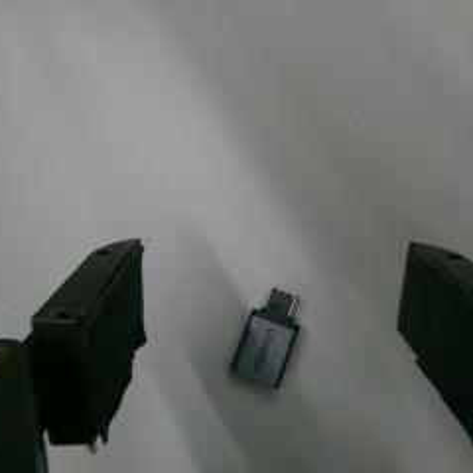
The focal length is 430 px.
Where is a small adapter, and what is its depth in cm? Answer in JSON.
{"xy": [269, 336], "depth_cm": 11.9}
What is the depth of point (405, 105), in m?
0.149
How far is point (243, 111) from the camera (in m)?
0.153
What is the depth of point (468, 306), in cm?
7.2
